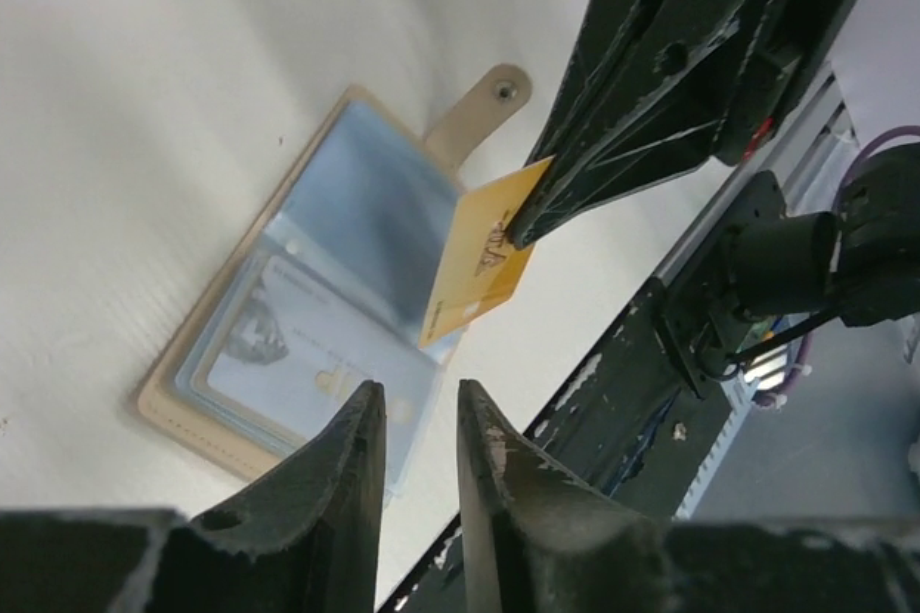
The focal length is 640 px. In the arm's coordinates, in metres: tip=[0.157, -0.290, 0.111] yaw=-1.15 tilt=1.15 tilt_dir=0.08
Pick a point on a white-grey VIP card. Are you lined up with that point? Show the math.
White-grey VIP card: at (306, 346)
Going straight down, the gripper lands at: (267, 403)
Offset right in the picture ≈ 0.015 m
Offset up in the picture ≈ 0.021 m
Picture right, in the arm's axes = (cos(yaw), sin(yaw)) = (cos(-1.15), sin(-1.15)) = (0.408, -0.913)
Picture up, in the arm's axes = (-sin(yaw), cos(yaw)) = (0.913, 0.408)
Move = offset right × picture right + offset up × picture up = 0.015 × (0.408, -0.913) + 0.021 × (0.913, 0.408) = (0.025, -0.005) m
New position = tip + move = (0.157, -0.290) + (0.025, -0.005) = (0.182, -0.295) m
Length of the move = √(0.025² + (-0.005)²) = 0.025 m
Lined up (within 0.02 m)? 0.025 ≥ 0.02, so no
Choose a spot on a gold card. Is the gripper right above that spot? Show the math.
Gold card: at (480, 262)
Going straight down, the gripper lands at: (267, 403)
Offset right in the picture ≈ 0.063 m
Offset up in the picture ≈ 0.051 m
Picture right, in the arm's axes = (cos(yaw), sin(yaw)) = (cos(-1.15), sin(-1.15)) = (0.408, -0.913)
Picture up, in the arm's axes = (-sin(yaw), cos(yaw)) = (0.913, 0.408)
Move = offset right × picture right + offset up × picture up = 0.063 × (0.408, -0.913) + 0.051 × (0.913, 0.408) = (0.072, -0.037) m
New position = tip + move = (0.157, -0.290) + (0.072, -0.037) = (0.229, -0.327) m
Length of the move = √(0.072² + (-0.037)²) = 0.081 m
Lined up (within 0.02 m)? 0.081 ≥ 0.02, so no
